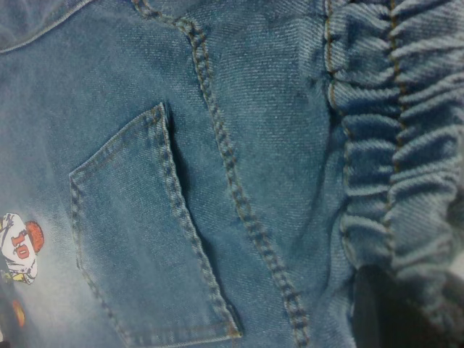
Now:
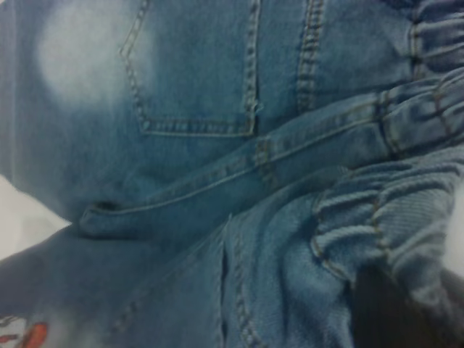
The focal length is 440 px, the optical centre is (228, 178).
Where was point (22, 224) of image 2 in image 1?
out of view
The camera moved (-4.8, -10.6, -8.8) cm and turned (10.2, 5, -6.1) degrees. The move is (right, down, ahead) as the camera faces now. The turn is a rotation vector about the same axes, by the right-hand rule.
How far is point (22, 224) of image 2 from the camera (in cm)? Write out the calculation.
Same point in image 1: out of view, so can't triangulate
Depth by eye ≈ 51.6 cm
